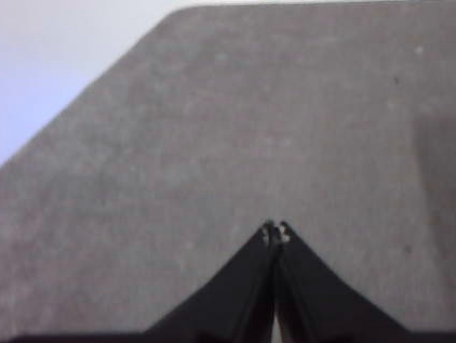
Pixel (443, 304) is 0.0 in above the tabletop.
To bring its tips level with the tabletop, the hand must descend 5.5 in.
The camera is 9.2 in above the tabletop.
